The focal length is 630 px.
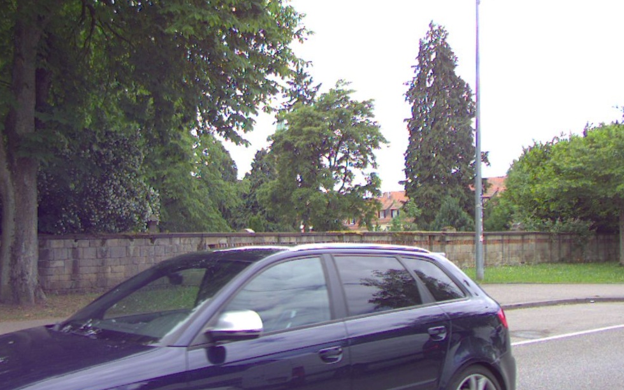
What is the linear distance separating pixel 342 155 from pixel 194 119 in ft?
150

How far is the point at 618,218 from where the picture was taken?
92.8 feet

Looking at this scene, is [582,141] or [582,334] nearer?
[582,334]

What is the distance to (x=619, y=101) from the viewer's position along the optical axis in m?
24.2

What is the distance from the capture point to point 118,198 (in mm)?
14878

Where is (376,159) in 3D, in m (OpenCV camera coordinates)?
(5.43, -3.02, 57.99)

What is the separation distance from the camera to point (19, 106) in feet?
38.3

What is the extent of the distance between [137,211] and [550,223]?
2127 centimetres

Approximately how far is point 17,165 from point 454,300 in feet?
32.5

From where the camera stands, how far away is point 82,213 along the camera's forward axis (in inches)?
596

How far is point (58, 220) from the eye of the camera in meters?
13.7

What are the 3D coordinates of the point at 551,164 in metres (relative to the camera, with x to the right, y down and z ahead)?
(11.36, -1.39, 33.34)

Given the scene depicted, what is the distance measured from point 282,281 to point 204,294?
75cm

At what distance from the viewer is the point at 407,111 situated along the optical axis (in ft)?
195

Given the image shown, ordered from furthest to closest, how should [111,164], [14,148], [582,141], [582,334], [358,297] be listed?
[582,141] > [111,164] > [14,148] > [582,334] > [358,297]

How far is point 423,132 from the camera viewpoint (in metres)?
57.7

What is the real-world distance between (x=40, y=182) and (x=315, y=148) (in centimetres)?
4715

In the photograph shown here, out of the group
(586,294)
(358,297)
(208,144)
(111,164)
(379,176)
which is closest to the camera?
(358,297)

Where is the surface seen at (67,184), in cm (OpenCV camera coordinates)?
(-603, -26, 1480)

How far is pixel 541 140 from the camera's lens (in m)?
35.6

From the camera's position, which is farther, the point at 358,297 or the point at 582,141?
the point at 582,141

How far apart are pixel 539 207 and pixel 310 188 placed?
2263 cm

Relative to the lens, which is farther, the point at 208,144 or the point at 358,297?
the point at 208,144
